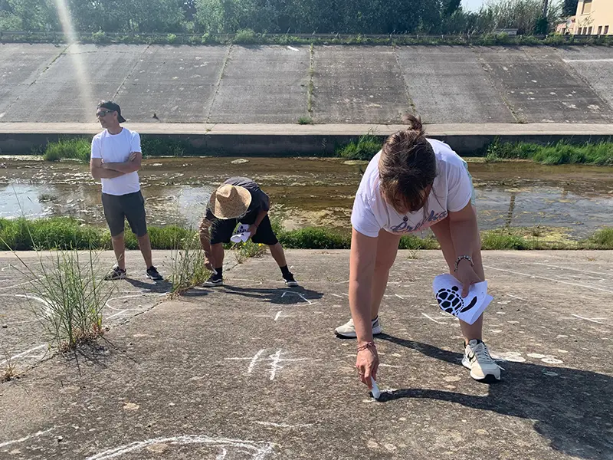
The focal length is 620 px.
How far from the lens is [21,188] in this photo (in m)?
15.1

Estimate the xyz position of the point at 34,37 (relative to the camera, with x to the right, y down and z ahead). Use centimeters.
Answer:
(-1337, -946, 3061)

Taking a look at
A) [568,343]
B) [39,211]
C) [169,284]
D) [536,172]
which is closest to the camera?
[568,343]

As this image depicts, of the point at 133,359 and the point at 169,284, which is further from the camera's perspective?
the point at 169,284

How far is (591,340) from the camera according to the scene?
4.09 metres

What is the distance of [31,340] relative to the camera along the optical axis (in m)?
4.05

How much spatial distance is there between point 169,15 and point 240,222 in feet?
104

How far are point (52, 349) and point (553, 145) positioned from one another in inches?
744

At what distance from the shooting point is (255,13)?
3341 cm

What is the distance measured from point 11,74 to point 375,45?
54.0ft

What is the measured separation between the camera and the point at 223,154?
19.7 meters

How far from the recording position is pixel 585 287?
6055 mm

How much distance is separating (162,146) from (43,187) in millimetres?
5198

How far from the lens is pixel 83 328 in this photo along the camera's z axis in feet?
12.6

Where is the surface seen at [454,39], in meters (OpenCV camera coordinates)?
(7.21, -9.25, 30.30)

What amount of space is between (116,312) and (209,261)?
1.51 m

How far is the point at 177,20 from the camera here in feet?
113

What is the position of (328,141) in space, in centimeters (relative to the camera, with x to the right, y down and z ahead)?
(69, -281, 1978)

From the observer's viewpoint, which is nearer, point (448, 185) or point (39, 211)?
point (448, 185)

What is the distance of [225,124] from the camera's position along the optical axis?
74.1ft

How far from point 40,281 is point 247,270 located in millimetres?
3267

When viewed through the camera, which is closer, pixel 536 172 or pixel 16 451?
pixel 16 451

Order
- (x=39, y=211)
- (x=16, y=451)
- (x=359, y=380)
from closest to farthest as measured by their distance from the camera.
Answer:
(x=16, y=451), (x=359, y=380), (x=39, y=211)
